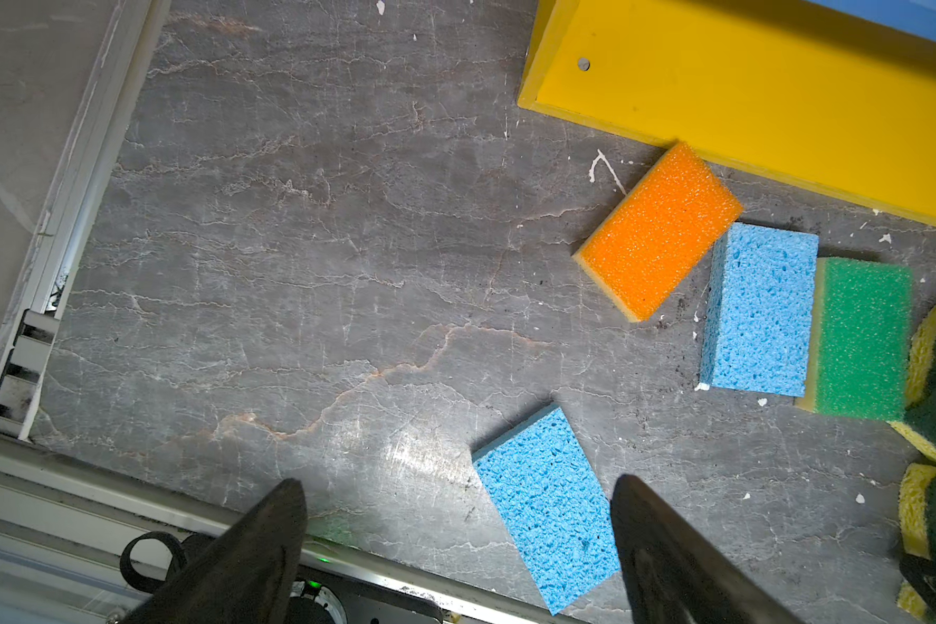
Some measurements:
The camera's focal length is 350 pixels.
Measuring distance in pixels from the image's bottom edge, which of the stray light blue sponge at column 532, row 467 or the orange scrub-topped sponge at column 676, row 212 is closer?
The stray light blue sponge.
Always grabbing the leftmost remaining item in view, which of the stray light blue sponge at column 532, row 467 or the orange scrub-topped sponge at column 676, row 212 gets picked second?
The orange scrub-topped sponge.
If the wrist camera were rolled a half turn about its viewing axis before the shot, which side of the stray light blue sponge at column 532, row 467 would the orange scrub-topped sponge at column 676, row 212 appear on, right or left?
Left.
